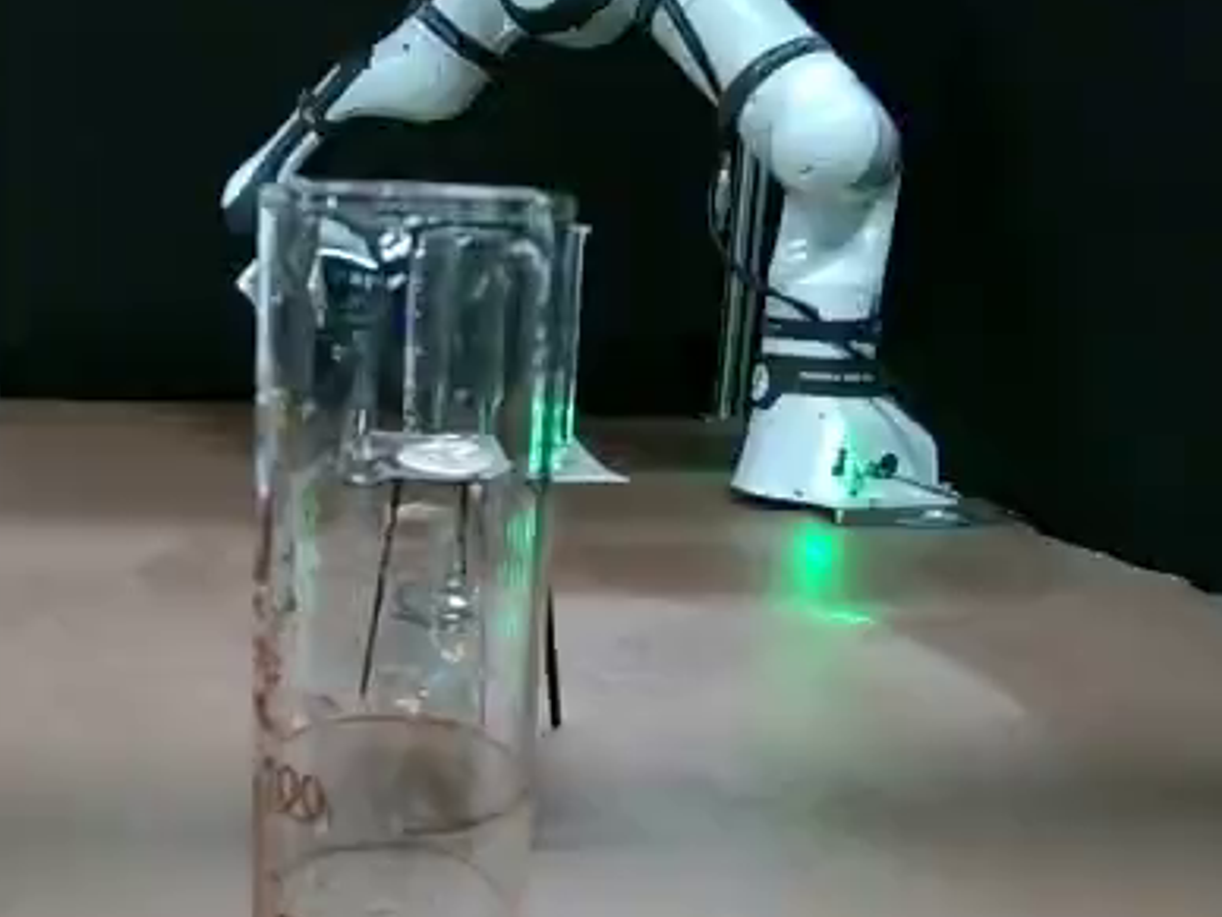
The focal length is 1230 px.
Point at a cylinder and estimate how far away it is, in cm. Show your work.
Position in the image: (417, 300)
Edge pixels: (256, 736), (533, 740)
Size in pixels = √((533 − 256)² + (740 − 736)²) = 277 px
Actual size ≈ 2.8 cm
Distance = focal length × actual size ÷ size in pixels = 1230 × 2.8 ÷ 277 = 12.4 cm
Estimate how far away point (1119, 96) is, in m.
1.06
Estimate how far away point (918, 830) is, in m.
0.52
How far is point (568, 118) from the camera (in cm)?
174.4
